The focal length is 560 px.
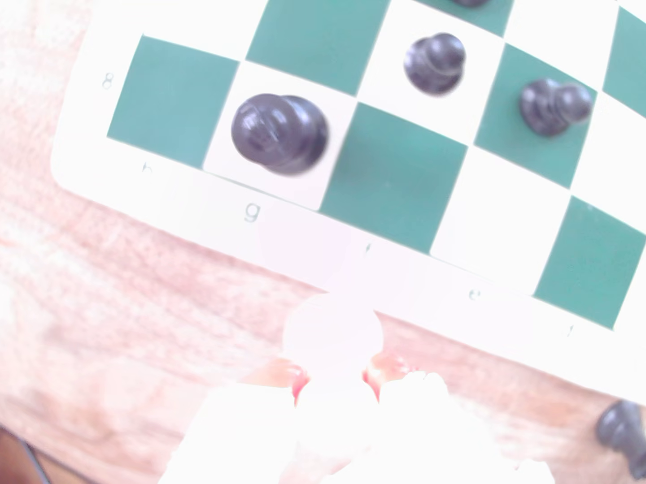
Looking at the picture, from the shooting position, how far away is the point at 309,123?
122 mm

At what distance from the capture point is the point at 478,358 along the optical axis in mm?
171

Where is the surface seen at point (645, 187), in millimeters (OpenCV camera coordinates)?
(109, -19, 156)

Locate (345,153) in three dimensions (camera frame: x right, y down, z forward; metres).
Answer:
(0.006, -0.025, 0.154)

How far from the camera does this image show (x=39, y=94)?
149 millimetres

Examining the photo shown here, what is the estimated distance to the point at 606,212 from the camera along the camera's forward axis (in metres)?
0.158

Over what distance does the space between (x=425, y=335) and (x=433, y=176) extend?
0.050 meters

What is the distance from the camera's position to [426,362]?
0.562 feet

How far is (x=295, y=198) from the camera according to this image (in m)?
0.158

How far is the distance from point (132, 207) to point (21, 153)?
45 millimetres

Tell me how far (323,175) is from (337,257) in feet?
0.081

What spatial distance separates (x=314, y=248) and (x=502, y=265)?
5.8 centimetres

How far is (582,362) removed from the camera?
172 mm

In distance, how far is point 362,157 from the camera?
155 mm

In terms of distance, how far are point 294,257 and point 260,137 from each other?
5.7cm

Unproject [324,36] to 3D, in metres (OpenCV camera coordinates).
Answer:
(0.000, -0.058, 0.146)

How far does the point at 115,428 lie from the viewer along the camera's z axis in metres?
0.180
